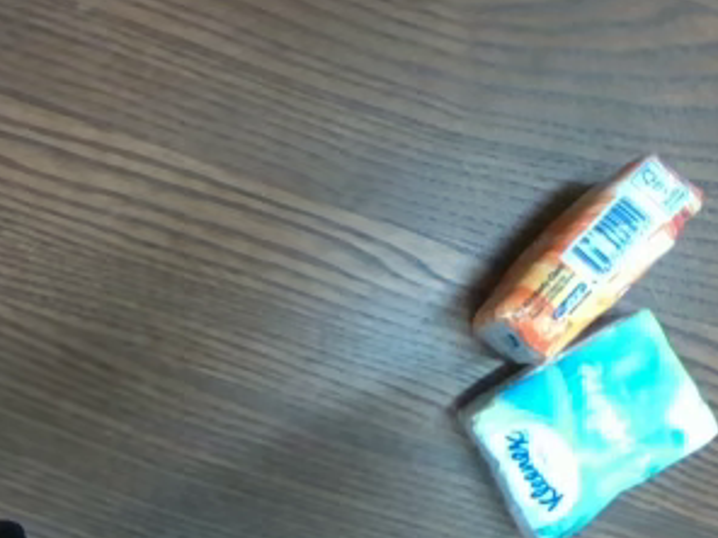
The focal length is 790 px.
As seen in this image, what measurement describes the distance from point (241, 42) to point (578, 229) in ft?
0.462

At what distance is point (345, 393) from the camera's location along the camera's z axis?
283 mm

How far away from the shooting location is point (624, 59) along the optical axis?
300 mm

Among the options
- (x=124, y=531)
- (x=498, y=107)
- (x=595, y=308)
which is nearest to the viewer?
(x=595, y=308)

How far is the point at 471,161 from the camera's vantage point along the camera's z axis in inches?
11.56

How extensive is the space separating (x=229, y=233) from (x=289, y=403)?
0.064 meters

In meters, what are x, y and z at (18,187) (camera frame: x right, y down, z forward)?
(-0.118, -0.028, 0.286)

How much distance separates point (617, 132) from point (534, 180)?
0.126 ft

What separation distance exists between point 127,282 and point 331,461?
0.096 meters

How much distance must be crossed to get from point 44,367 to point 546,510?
0.584ft

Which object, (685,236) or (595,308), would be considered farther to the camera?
(685,236)

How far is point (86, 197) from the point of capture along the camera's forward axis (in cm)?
28.6

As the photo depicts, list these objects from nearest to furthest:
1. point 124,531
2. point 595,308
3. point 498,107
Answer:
point 595,308, point 124,531, point 498,107

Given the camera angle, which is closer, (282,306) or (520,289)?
(520,289)

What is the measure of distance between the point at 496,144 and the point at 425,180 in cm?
3.0

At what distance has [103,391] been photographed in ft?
0.919

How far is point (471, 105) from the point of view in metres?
0.296

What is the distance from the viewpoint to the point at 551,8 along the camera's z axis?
0.301 m

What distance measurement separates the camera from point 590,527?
0.283 meters

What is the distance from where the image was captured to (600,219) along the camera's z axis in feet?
0.798

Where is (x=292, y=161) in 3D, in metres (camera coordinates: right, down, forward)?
(-0.023, -0.039, 0.291)

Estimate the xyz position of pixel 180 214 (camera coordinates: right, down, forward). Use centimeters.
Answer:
(-6.3, -1.9, 28.7)

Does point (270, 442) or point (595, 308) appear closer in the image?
point (595, 308)
